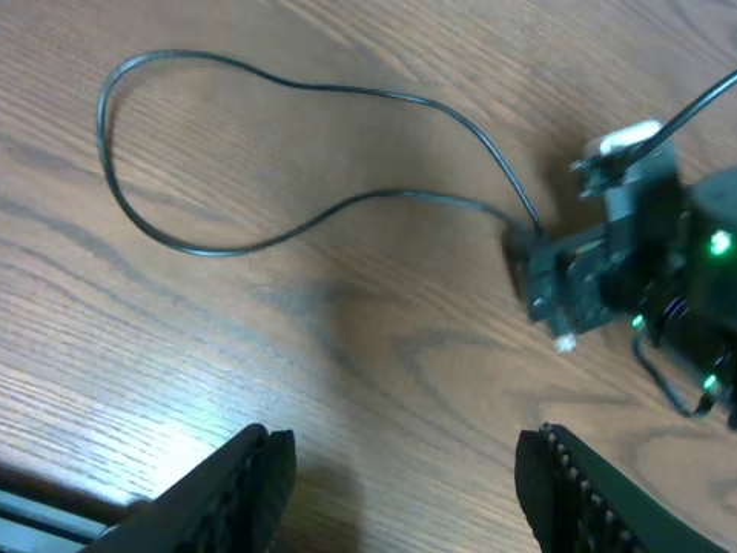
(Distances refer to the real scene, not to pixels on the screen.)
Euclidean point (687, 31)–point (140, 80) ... 21.1 in.
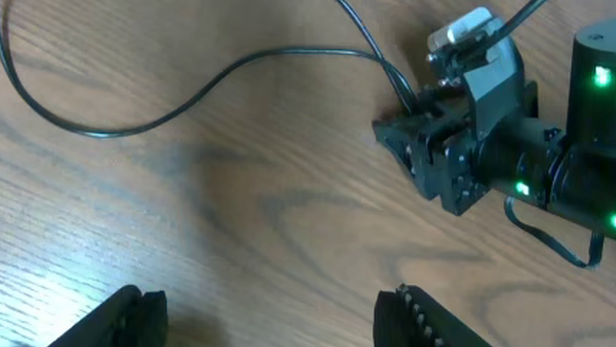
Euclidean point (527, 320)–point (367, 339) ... 6.3 in.
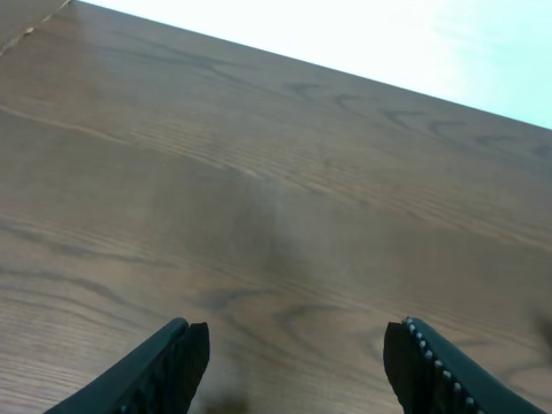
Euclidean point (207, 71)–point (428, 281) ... 22.2 in.
